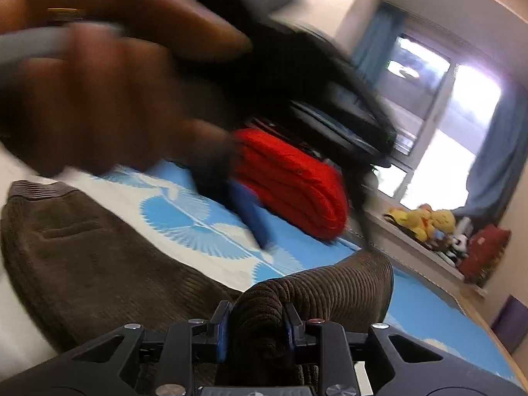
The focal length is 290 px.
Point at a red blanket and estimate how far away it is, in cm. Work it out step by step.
Position in the image: (301, 188)
Edges: (273, 212), (304, 153)
Span in pixels = √((304 - 273)² + (212 - 153)²) = 67 px
Real span ≈ 26.1 cm
Distance from the camera = focal length · real span / span in pixels = 290 · 26.1 / 67 = 113.0 cm
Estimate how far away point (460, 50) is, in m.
1.687
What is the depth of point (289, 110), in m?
0.142
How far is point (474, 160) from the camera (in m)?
1.734
